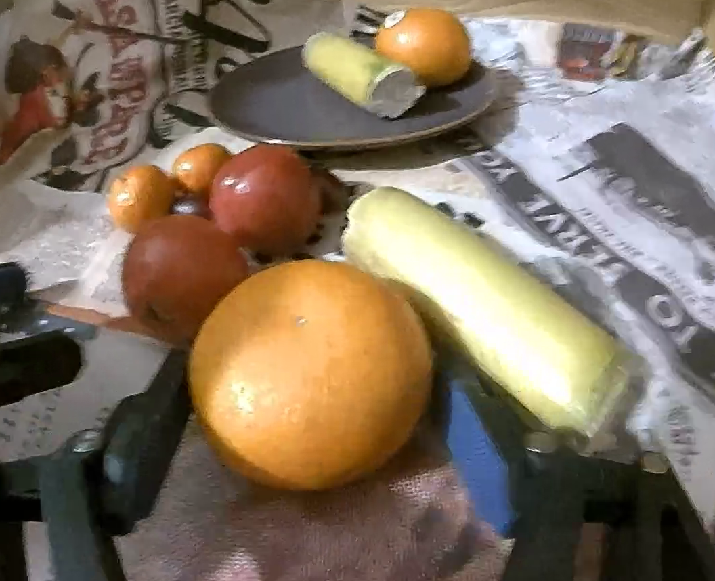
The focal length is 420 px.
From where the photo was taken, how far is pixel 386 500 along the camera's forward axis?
0.343 feet

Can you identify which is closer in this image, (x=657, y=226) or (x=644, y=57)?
(x=657, y=226)

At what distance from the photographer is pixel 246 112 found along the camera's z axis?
246mm

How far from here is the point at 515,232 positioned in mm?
176

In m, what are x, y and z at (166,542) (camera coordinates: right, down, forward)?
(-0.052, 0.074, 0.095)

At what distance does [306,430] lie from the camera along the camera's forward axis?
0.084 meters

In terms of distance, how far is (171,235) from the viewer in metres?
0.127

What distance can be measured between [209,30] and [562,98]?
294 mm

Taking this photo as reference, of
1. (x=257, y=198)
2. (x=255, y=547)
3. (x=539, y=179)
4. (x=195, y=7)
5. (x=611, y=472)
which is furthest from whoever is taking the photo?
(x=195, y=7)

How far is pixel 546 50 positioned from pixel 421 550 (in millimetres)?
398

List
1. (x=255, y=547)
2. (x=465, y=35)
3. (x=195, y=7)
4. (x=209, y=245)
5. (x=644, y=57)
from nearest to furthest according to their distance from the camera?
(x=255, y=547) < (x=209, y=245) < (x=465, y=35) < (x=195, y=7) < (x=644, y=57)

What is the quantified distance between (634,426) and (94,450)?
14.6 cm

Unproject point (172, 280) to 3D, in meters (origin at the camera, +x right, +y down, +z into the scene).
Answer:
(-0.058, -0.002, 0.123)

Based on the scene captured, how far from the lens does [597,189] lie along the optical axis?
19.1cm

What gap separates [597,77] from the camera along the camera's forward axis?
292 mm

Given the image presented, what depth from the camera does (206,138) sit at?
0.252m

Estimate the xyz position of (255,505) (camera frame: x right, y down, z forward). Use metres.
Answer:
(-0.027, 0.062, 0.105)

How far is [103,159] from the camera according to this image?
255 mm

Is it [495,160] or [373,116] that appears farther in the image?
[373,116]

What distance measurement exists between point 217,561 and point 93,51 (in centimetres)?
40.5

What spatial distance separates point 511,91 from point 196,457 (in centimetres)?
30.3

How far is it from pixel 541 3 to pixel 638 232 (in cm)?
27.5

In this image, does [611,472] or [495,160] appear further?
[495,160]
